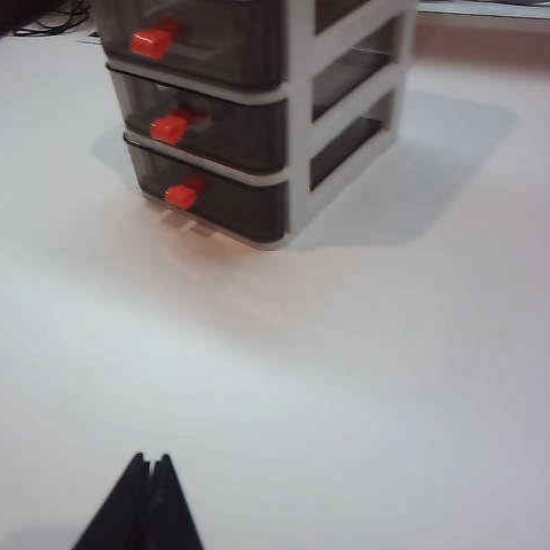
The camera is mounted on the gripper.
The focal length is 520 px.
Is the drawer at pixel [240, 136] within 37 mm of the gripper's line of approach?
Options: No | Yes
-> Yes
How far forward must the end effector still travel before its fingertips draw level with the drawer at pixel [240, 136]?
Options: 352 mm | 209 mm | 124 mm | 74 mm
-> 209 mm
